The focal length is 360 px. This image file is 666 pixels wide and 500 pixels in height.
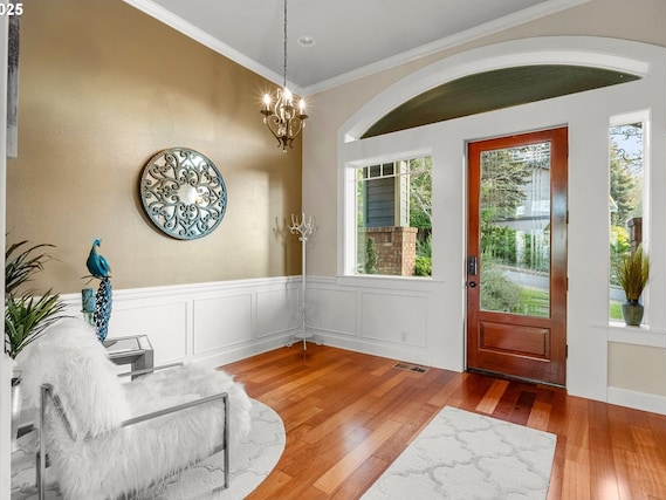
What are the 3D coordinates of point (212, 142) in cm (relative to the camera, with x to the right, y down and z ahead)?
(-131, -117, 398)

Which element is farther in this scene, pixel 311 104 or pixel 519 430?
pixel 311 104

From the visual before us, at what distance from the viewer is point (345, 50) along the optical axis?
411cm

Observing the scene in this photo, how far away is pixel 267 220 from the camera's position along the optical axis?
15.0 ft

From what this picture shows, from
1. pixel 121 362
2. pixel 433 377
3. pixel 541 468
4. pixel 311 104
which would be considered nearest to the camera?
pixel 541 468

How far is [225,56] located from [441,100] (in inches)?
98.2

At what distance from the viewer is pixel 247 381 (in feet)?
11.6

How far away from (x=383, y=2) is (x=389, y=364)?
363 centimetres

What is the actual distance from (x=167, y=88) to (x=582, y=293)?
433 cm

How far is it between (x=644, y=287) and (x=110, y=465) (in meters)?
3.75

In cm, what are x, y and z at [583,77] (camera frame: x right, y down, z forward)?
(234, -160, 330)

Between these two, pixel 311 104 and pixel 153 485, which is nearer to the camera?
pixel 153 485

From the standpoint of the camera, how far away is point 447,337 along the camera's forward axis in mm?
3844

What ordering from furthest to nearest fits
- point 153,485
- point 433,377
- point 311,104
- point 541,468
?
point 311,104, point 433,377, point 541,468, point 153,485

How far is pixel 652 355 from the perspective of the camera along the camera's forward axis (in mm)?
2809

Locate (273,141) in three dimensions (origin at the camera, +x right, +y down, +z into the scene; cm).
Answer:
(-77, -140, 469)

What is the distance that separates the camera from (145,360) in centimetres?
258

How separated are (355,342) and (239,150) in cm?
273

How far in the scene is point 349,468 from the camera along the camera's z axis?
2146mm

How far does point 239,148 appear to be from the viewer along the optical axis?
4.26 meters

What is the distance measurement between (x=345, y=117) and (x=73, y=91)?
113 inches

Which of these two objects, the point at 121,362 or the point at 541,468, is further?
the point at 121,362

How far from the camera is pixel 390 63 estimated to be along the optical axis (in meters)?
4.29
